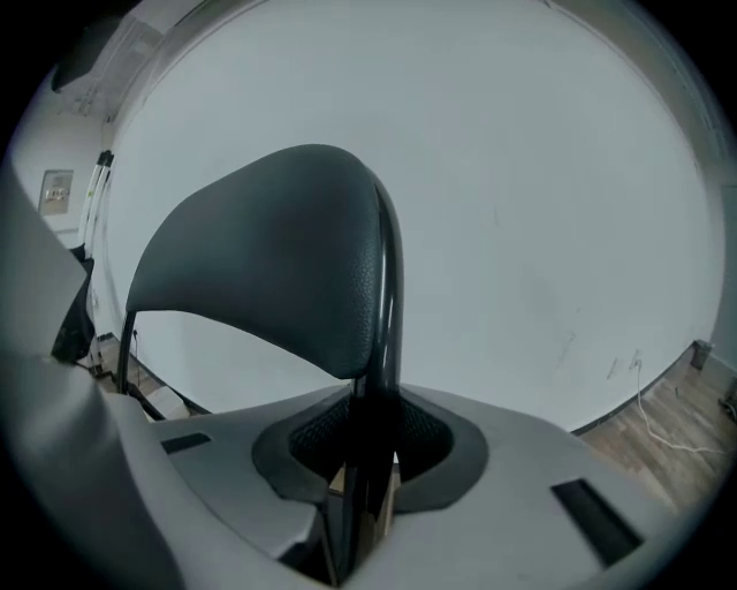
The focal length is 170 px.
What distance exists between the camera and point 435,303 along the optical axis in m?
0.256

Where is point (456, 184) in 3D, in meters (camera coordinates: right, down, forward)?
(0.134, -0.171, 0.228)

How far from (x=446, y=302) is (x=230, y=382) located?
478 mm

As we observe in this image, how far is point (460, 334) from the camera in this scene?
26.1 centimetres

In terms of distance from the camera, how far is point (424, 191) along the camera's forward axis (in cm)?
23.6

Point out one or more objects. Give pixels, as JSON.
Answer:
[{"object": "white wall", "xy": [554, 173]}, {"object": "black backrest", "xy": [276, 266]}]

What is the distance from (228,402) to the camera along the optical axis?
320 millimetres

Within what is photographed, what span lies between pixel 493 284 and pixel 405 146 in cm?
26.1

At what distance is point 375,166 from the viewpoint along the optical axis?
0.234 metres

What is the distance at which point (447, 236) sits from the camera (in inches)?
9.55

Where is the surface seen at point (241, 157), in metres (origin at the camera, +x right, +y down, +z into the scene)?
(-0.253, -0.270, 0.239)

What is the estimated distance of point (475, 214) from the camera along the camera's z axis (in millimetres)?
232

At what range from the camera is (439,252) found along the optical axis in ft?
0.808

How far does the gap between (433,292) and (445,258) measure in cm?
5.3

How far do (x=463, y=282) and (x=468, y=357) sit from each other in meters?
0.129
